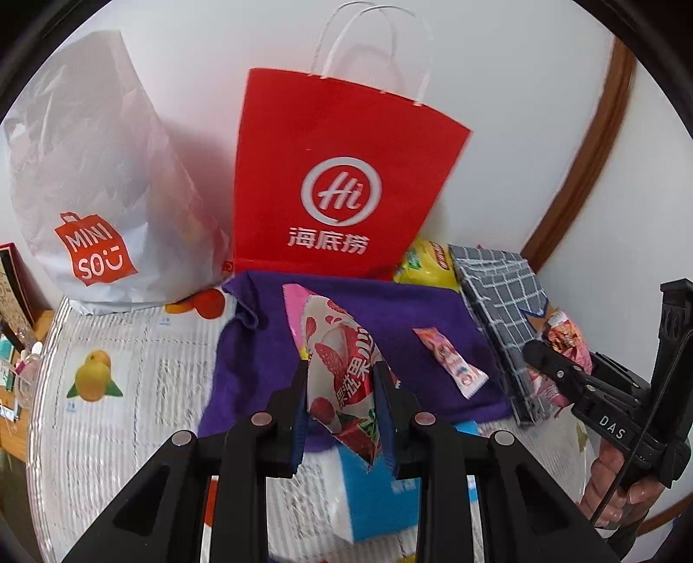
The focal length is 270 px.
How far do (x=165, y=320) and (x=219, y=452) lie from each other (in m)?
0.276

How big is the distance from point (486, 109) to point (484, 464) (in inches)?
19.04

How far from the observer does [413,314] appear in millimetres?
392

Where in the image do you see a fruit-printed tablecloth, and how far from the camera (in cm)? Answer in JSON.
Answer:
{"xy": [129, 389], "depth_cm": 20.6}

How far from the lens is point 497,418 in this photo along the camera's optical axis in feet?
0.977

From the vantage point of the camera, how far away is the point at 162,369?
0.775 ft

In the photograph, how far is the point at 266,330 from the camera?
1.008 ft

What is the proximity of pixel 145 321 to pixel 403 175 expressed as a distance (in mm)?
348

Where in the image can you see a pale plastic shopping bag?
[108, 173]

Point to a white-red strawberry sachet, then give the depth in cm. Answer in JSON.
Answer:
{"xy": [341, 372], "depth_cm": 10.7}

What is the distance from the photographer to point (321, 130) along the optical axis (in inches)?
8.24

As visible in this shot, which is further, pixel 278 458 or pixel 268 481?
pixel 268 481

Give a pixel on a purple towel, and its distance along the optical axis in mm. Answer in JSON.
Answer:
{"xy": [390, 320], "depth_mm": 372}

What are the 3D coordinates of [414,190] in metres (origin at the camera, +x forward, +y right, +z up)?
(0.274, 0.083, 0.124)

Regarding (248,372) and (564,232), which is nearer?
(248,372)

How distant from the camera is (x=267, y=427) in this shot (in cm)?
7.1

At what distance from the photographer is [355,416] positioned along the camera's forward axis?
0.333ft

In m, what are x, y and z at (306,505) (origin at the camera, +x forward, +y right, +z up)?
(0.193, -0.033, -0.190)

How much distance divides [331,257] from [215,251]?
0.152 meters

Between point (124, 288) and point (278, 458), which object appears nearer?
point (278, 458)

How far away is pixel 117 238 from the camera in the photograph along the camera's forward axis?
18.4 cm
